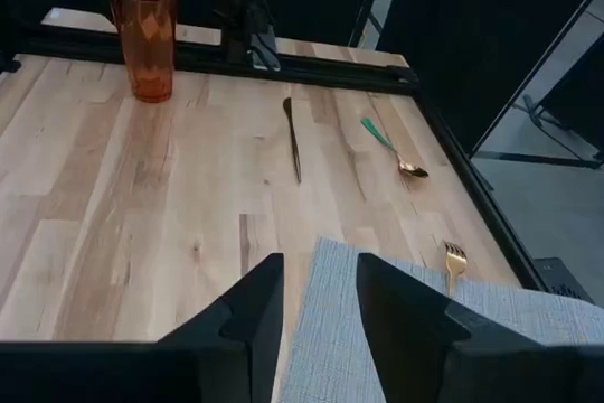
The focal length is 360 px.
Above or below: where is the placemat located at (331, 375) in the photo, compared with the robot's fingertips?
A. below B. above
A.
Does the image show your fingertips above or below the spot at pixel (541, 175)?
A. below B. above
A.
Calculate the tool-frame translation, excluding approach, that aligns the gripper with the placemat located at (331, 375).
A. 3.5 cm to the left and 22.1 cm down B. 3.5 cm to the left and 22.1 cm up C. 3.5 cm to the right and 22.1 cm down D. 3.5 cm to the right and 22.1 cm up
C.
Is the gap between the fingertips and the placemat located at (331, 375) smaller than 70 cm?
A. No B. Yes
B.
